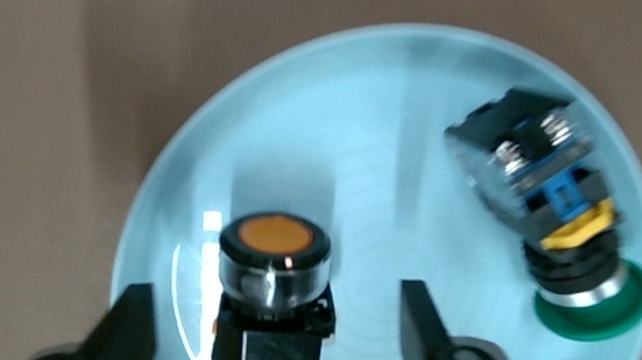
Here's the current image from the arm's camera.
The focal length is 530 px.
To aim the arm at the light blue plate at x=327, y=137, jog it 0.015 metres to the right and 0.049 metres up.
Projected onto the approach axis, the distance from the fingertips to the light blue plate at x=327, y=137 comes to 0.018 metres.
